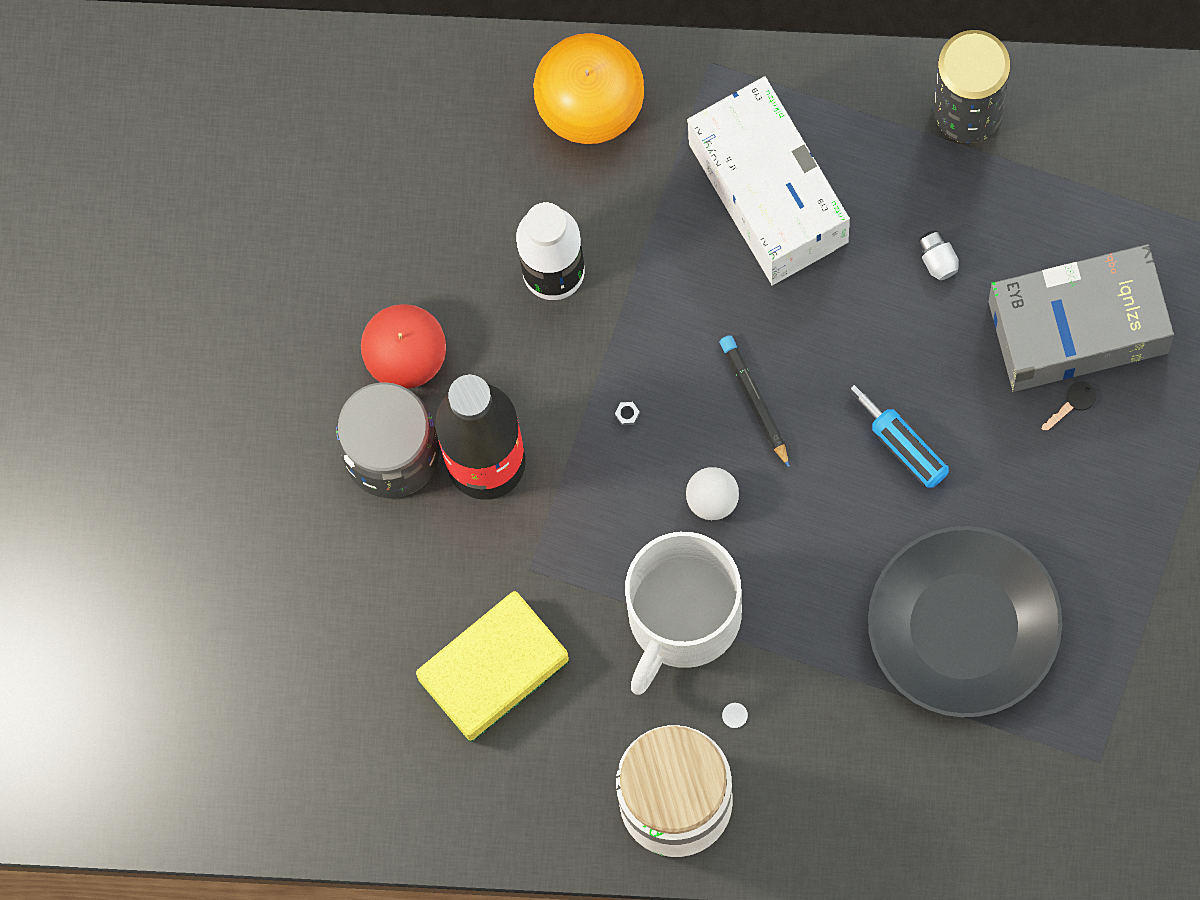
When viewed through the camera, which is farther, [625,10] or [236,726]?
[625,10]

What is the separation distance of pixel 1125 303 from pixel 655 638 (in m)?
0.44

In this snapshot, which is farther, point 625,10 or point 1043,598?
point 625,10

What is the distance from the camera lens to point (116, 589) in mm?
4114

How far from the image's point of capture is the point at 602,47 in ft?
13.50

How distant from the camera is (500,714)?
13.342ft

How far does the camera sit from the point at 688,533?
4.01m

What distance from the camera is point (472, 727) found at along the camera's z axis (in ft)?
13.28

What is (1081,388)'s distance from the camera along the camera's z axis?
162.14 inches

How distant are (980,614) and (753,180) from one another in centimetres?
36.7

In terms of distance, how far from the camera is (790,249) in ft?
13.36

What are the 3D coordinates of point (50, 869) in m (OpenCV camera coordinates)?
(-0.411, 0.314, 4.078)

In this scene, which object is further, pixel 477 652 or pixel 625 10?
pixel 625 10

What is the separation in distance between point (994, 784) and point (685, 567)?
283 mm

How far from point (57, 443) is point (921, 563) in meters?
0.66

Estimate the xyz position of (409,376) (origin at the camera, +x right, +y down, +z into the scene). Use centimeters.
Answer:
(-14.3, -5.5, 409.3)

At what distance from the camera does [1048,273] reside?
4076 millimetres
